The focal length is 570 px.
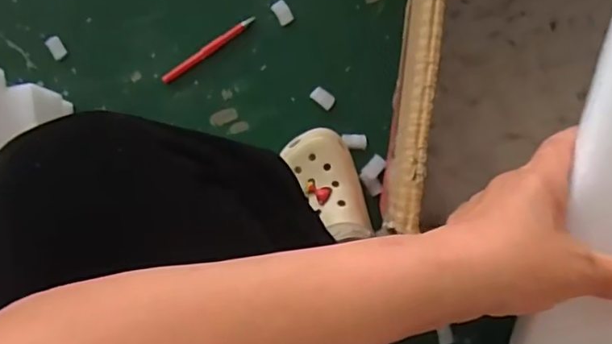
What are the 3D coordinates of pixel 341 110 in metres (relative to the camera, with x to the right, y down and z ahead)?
(0.043, -0.075, 0.693)

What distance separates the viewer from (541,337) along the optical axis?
328 millimetres

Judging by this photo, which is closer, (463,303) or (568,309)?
(463,303)

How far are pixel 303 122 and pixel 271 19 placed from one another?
0.13m

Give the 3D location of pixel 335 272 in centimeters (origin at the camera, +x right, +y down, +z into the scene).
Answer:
(1.3, 4.7, 26.5)

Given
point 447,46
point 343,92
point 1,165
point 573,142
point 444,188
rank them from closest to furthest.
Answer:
point 1,165
point 573,142
point 444,188
point 447,46
point 343,92

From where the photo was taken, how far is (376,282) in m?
0.27

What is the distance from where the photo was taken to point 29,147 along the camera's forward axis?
1.026 ft

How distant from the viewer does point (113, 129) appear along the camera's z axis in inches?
13.98

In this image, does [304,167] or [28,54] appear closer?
[304,167]

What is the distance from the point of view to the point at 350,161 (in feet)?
2.14

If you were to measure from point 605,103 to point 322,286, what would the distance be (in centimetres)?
19.1

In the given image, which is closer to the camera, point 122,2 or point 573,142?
point 573,142

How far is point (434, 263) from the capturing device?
0.27 metres

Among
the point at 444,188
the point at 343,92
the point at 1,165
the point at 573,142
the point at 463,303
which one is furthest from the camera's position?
the point at 343,92

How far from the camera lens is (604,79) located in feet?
1.06

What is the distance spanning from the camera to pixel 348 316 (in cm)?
26.1

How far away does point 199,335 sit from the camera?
0.23 meters

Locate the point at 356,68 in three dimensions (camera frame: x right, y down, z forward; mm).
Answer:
(62, -126, 693)

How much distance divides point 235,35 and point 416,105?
0.40 m

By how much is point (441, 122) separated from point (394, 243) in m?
0.29

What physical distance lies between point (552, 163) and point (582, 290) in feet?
0.23

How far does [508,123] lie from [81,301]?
1.399 feet
